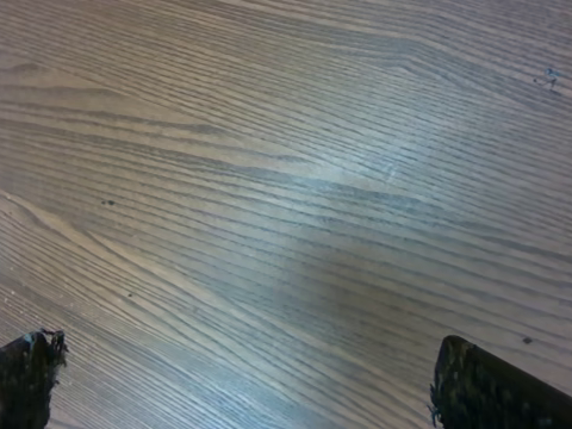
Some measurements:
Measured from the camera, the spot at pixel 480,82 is 11 inches away.
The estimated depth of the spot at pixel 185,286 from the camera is 12 inches.
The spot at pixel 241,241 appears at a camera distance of 12 inches.
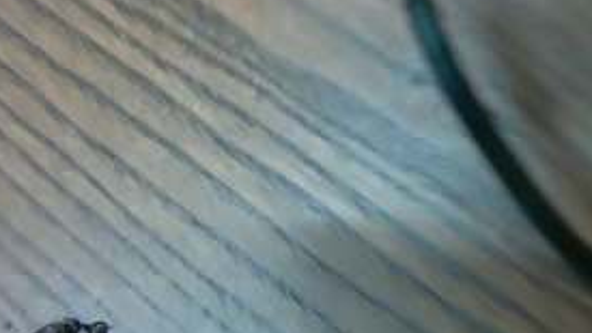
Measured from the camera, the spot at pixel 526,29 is 5 inches away.
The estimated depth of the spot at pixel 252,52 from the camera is 6 inches.
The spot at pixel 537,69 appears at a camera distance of 5 inches.
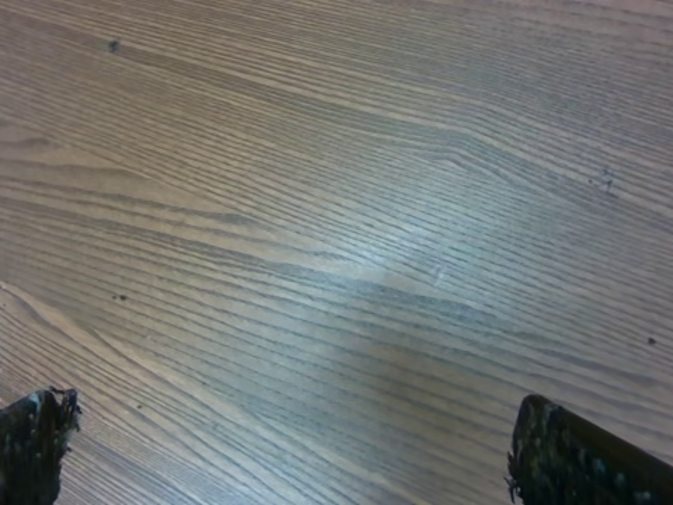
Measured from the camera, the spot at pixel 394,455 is 11 inches away.
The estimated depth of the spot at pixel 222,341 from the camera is 12 inches.
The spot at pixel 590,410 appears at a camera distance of 11 inches.
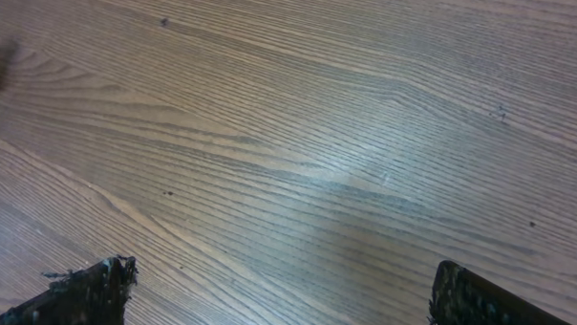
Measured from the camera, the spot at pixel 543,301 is 10 inches away.
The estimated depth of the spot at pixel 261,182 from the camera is 12 inches.
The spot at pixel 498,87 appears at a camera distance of 11 inches.
